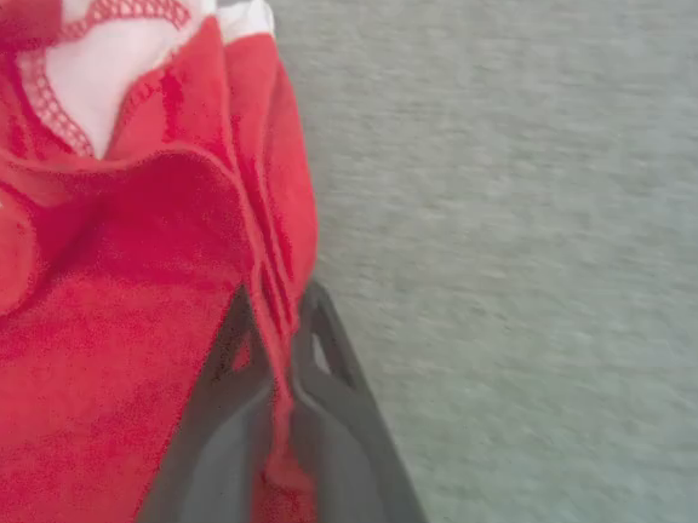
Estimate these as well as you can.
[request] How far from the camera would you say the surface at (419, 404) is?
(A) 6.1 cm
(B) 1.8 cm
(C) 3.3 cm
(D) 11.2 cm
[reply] D
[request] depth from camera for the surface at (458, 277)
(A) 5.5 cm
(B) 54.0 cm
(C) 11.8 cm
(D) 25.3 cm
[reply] C
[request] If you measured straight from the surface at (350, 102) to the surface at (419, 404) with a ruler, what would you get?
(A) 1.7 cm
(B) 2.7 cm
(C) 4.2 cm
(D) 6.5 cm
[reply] D
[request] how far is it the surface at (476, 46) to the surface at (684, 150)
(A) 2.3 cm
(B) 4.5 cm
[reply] B
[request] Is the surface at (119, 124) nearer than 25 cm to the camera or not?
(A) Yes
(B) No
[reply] A
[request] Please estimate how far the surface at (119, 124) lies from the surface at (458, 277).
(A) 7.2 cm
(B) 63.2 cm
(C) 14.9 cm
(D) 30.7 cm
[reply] A
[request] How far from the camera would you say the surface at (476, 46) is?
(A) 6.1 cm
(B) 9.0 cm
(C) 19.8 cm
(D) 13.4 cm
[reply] D
